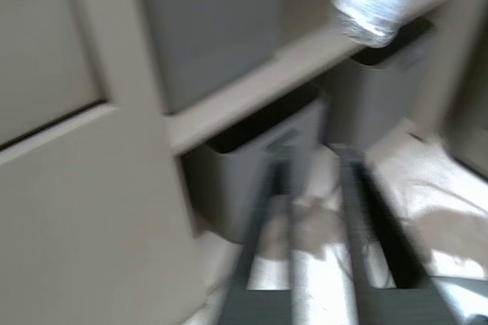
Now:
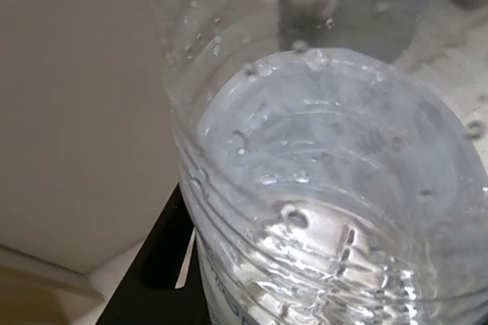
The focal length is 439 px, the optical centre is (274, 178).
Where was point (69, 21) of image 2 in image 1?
[11, 198]
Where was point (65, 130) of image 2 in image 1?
[2, 286]
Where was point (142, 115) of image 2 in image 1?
[72, 267]
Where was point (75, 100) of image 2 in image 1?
[13, 259]
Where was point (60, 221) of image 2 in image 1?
out of view
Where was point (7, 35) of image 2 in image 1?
out of view
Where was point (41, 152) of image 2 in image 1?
out of view
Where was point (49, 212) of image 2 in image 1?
out of view
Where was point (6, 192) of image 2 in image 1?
out of view
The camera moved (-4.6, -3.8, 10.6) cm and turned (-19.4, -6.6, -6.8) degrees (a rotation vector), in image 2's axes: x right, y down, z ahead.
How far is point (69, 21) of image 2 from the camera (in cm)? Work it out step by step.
Same point in image 1: (11, 198)
Lens distortion: small
With the camera's turn undone = (11, 198) rotated by (19.4, 6.6, 6.8) degrees = (72, 20)
Shift in x = 72 - 69 = 3 px, too small to triangulate
Depth: about 31.2 cm
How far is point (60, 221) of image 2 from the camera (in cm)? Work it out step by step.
Same point in image 1: out of view, so can't triangulate
Depth: about 52.1 cm
